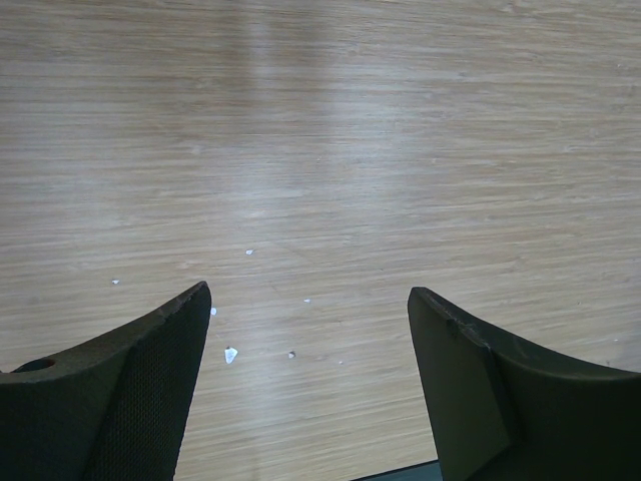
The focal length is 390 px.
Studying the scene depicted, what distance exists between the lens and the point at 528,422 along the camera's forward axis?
0.067 m

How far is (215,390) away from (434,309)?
242 mm

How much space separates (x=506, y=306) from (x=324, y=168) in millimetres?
218

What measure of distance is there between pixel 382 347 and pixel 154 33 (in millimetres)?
270

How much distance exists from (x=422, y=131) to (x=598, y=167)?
15.2cm

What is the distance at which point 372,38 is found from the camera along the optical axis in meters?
0.202

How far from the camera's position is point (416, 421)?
1.324ft

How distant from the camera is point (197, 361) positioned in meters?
0.129

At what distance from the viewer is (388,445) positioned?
414 millimetres

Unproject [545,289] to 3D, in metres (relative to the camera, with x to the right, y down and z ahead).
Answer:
(0.198, 0.041, 0.344)

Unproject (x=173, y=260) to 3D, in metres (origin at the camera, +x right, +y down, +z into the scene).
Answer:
(-0.090, 0.011, 0.239)

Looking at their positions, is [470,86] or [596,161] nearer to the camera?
[470,86]

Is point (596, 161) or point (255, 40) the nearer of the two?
point (255, 40)

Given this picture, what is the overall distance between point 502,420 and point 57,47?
0.705ft

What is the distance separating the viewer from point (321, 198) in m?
0.242

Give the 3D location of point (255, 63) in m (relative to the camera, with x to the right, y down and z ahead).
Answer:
(-0.032, -0.089, 0.194)

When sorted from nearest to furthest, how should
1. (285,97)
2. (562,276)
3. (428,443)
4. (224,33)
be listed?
(224,33), (285,97), (562,276), (428,443)

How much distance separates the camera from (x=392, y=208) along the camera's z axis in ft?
0.850

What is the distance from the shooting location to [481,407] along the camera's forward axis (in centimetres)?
8.5

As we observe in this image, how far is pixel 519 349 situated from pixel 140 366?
8.3 cm

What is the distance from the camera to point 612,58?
0.794 feet

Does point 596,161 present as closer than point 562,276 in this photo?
Yes

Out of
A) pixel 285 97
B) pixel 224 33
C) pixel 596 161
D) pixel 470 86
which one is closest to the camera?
pixel 224 33

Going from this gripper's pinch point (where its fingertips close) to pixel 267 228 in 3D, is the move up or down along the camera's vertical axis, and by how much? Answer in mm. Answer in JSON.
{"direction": "up", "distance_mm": 27}

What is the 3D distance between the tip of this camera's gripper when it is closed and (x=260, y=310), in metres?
0.136

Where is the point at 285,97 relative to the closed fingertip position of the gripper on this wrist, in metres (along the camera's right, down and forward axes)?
(-0.015, -0.094, 0.057)

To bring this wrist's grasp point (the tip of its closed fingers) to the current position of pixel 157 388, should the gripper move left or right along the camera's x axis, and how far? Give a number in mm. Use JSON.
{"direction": "left", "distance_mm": 37}
